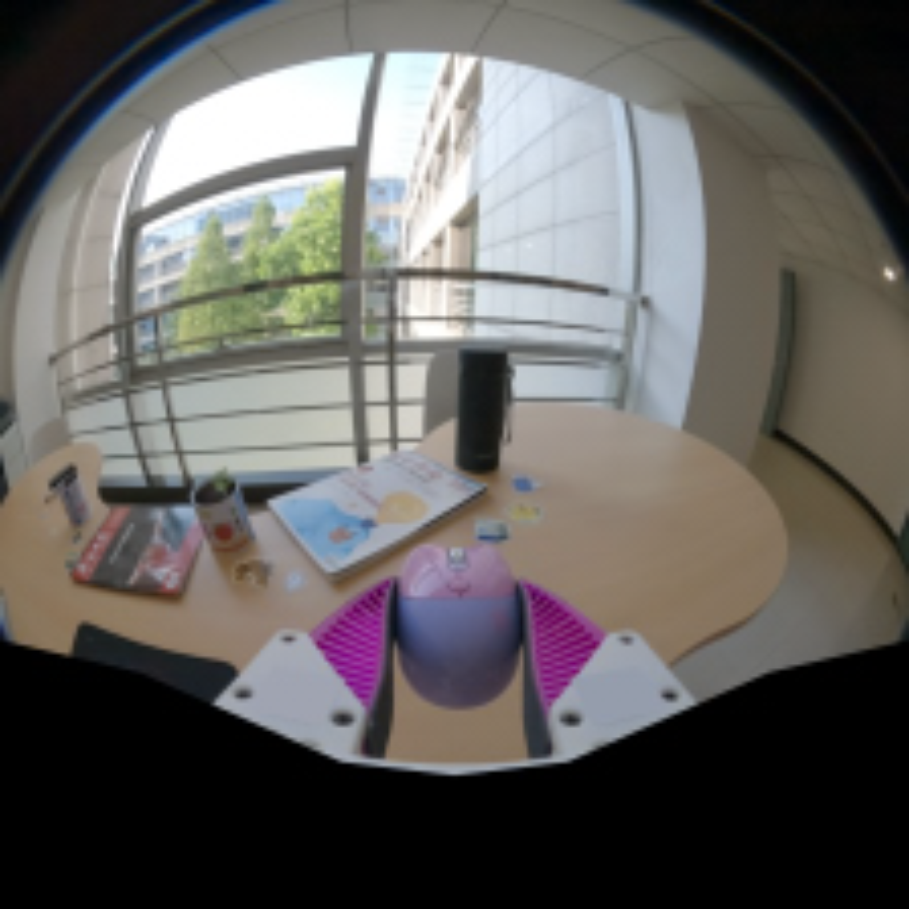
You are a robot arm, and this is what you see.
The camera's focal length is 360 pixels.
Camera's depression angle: 26°
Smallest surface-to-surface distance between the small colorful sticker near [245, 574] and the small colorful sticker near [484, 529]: 27 cm
